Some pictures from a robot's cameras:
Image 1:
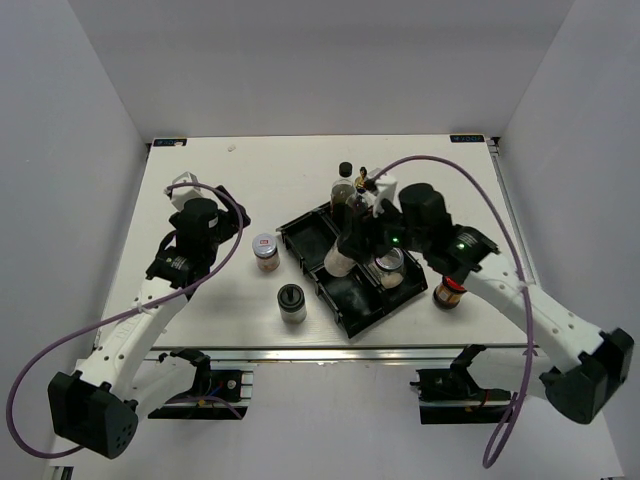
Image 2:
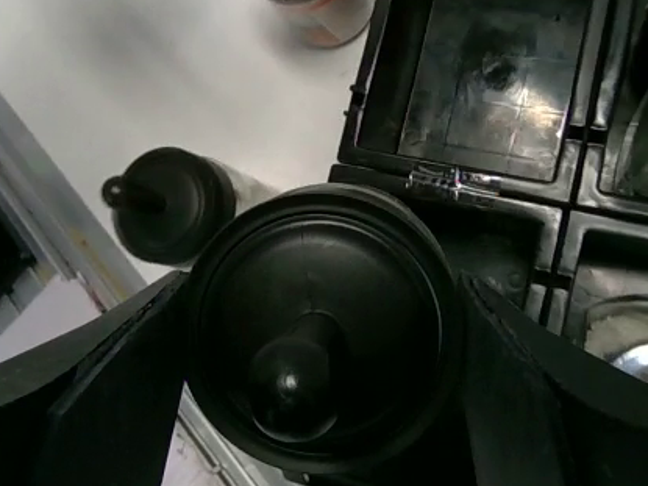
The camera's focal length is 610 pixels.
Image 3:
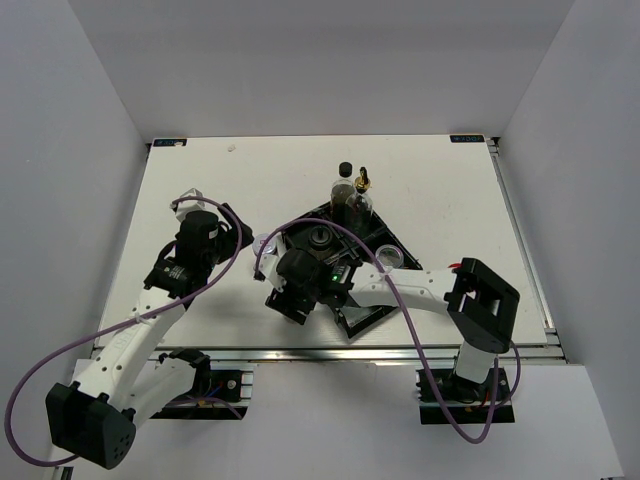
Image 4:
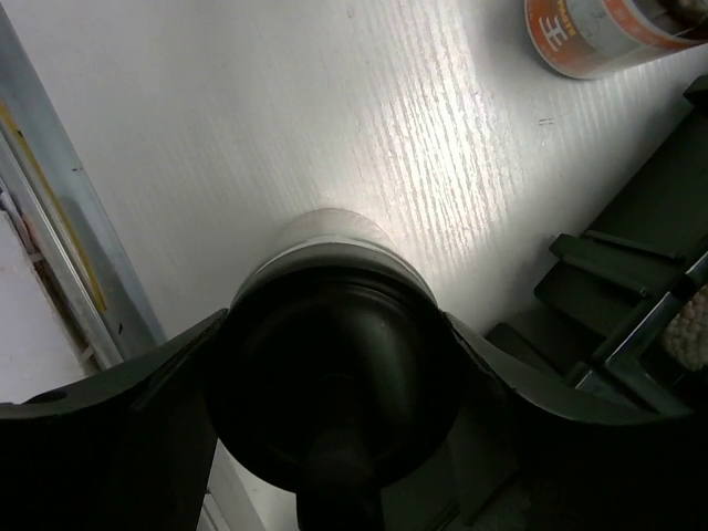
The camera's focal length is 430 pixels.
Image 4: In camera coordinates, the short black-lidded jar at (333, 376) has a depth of 8.7 cm.
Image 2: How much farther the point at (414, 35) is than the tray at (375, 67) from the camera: 5.0 cm.
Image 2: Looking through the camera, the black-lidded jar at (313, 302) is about 12.7 cm away.
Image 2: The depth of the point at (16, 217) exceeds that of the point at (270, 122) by 6.7 cm.
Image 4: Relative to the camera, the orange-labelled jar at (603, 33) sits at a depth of 14.5 cm.
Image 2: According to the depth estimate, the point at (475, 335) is 12.1 cm from the camera.
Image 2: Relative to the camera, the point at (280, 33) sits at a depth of 42.8 cm.
